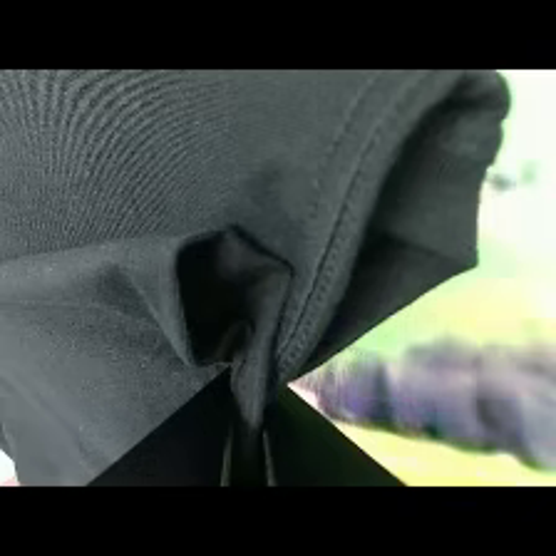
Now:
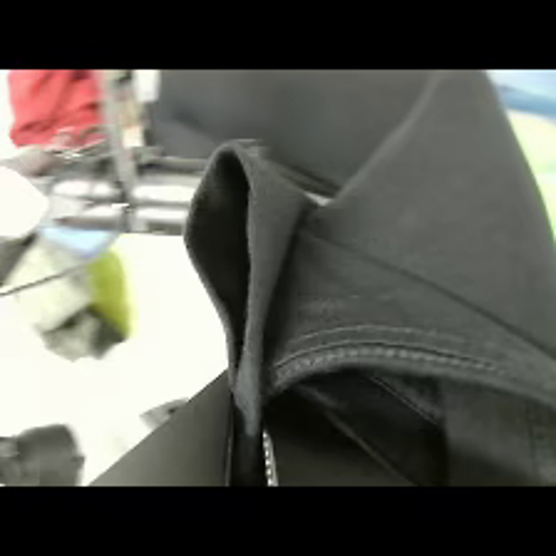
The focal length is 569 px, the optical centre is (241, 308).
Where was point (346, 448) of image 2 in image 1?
on the gripper
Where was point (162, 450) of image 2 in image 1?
on the gripper
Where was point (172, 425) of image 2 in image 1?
on the gripper
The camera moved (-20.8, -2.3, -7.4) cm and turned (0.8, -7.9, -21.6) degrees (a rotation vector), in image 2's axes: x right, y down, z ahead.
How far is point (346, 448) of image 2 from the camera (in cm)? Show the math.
In image 1: it moves with the camera, so can't triangulate
Estimated depth: about 13.6 cm
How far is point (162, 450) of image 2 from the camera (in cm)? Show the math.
In image 1: it moves with the camera, so can't triangulate
Estimated depth: about 13.4 cm
